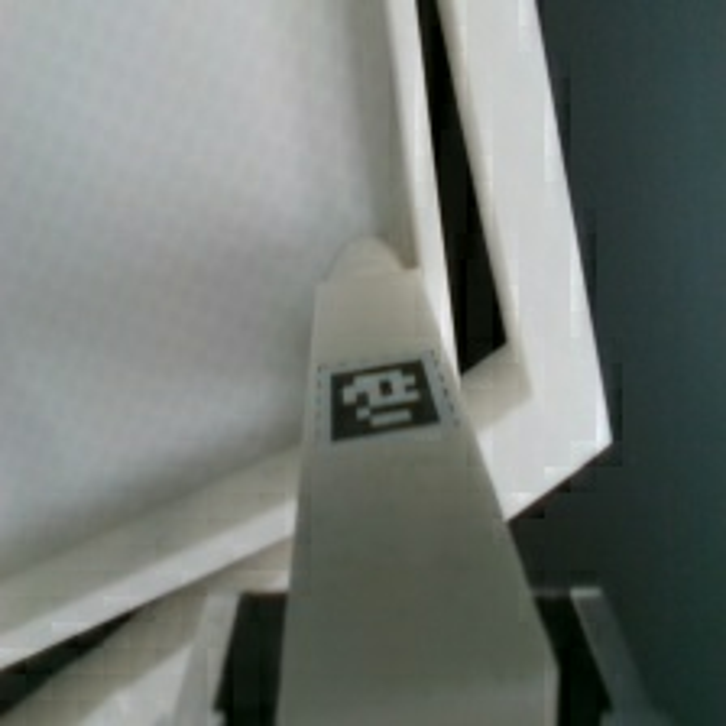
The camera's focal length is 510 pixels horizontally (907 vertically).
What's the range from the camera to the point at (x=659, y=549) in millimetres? 202 millimetres.
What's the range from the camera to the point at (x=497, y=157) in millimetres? 144 millimetres.
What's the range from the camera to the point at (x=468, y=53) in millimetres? 139 millimetres.
